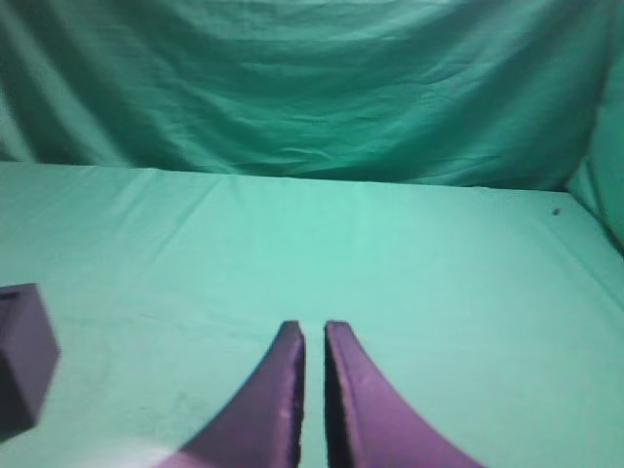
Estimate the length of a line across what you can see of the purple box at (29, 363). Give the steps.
Actual size ≈ 11.3 cm
Endpoints: (29, 284), (29, 429)
Size in the image = 429 − 284 = 145 px
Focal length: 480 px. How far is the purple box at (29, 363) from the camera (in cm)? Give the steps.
Distance from the camera = focal length × actual size ÷ size in the image = 480 × 11.3 ÷ 145 = 37.4 cm
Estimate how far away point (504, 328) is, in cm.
45.6
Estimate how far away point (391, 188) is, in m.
0.723
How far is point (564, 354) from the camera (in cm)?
42.4
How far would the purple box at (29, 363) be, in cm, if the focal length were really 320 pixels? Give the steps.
Distance from the camera = focal length × actual size ÷ size in the image = 320 × 11.3 ÷ 145 = 24.9 cm
